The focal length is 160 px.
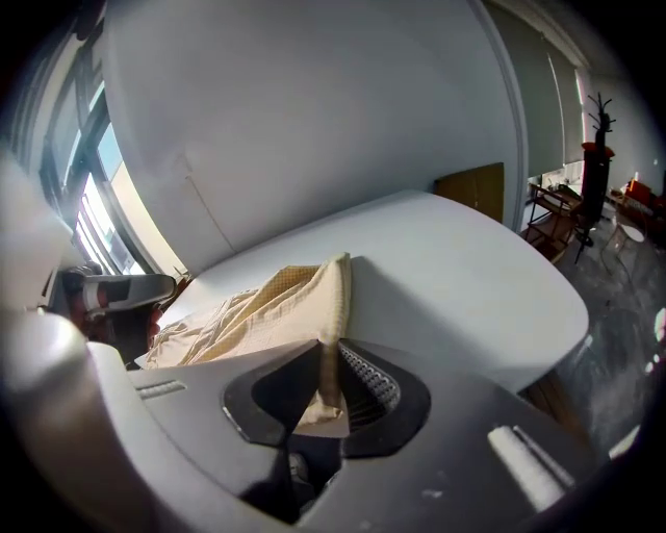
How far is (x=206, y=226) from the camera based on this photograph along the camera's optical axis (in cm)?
66.0

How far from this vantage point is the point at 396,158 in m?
0.57

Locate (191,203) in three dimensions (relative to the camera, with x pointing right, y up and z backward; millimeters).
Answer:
(-688, 295, -593)

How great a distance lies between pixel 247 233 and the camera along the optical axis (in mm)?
699

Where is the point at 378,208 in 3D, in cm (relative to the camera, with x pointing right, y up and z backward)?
(14.4, 16.9, -46.0)

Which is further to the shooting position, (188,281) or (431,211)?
(188,281)

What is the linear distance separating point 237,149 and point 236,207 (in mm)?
255

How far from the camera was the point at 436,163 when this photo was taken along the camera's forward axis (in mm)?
586

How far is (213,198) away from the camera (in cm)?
59.9

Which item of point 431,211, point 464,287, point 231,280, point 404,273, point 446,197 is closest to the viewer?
point 464,287

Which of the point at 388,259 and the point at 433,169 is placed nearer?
the point at 388,259

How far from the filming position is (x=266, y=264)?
17.36 inches

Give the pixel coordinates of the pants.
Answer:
[272, 313]

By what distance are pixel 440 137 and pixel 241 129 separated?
869 mm

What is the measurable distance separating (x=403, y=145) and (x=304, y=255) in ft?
2.08

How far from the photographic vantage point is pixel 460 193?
2.081ft

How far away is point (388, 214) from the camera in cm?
39.2

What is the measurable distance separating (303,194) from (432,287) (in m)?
0.61
